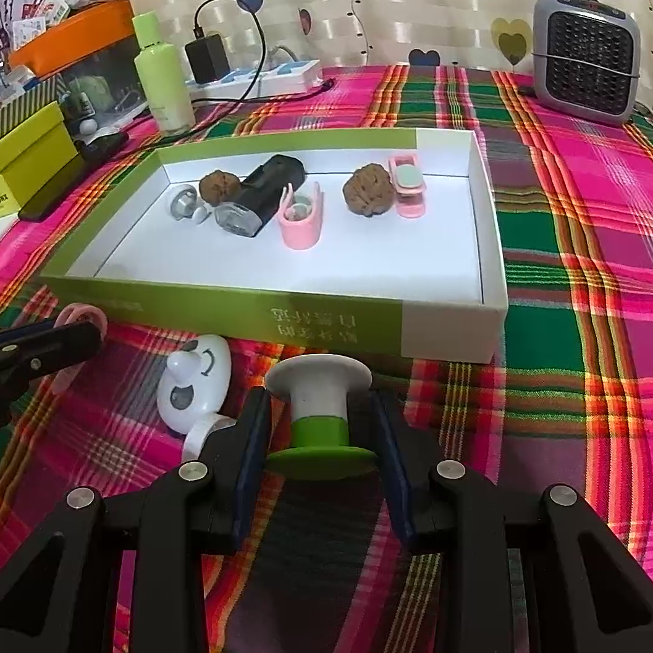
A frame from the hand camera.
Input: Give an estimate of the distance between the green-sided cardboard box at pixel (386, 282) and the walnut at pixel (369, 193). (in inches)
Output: The distance is about 2.2 in.
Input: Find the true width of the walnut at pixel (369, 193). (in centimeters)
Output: The walnut at pixel (369, 193): about 2.8 cm.
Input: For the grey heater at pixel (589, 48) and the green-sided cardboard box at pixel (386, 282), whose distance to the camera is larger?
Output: I'd go with the grey heater.
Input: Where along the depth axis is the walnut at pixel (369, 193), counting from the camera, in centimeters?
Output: Around 20.4 cm.
